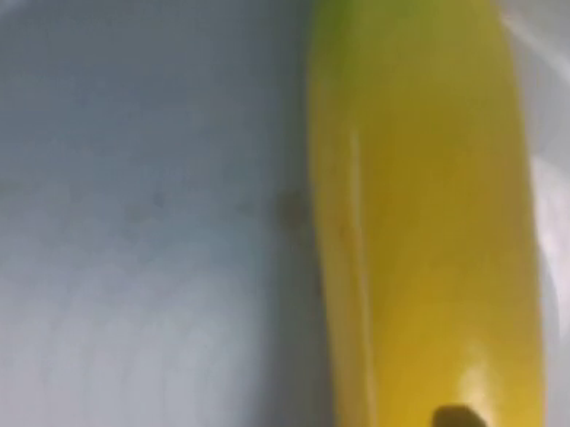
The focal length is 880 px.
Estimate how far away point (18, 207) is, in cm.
15.0
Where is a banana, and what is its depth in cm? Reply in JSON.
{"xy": [419, 155], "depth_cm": 13.9}
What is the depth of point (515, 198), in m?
0.15
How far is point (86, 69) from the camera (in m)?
0.14
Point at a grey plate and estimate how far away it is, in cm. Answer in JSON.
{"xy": [95, 378], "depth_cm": 16.5}
